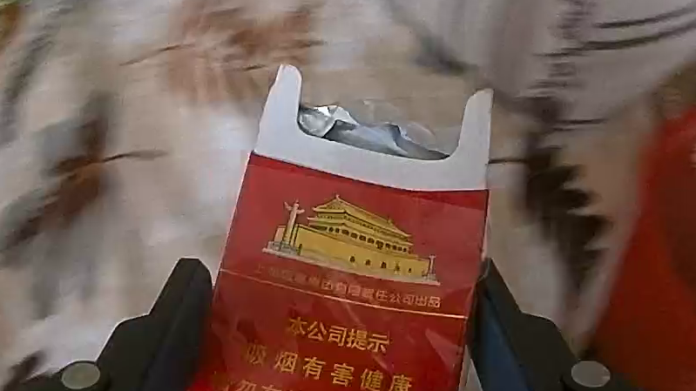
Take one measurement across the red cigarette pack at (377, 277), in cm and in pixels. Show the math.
True span ~ 5.2 cm
Edges: (226, 247), (473, 296)
Span in pixels = sqrt((473 - 226)**2 + (296 - 247)**2) = 252 px
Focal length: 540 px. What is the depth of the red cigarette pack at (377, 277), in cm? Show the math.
Depth = focal length * true span / span in pixels = 540 * 5.2 / 252 = 11.1 cm
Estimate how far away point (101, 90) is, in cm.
39.2
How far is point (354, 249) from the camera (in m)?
0.11
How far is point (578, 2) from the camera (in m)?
0.28
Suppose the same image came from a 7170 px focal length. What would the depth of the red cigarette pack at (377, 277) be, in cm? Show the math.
Depth = focal length * true span / span in pixels = 7170 * 5.2 / 252 = 148.0 cm
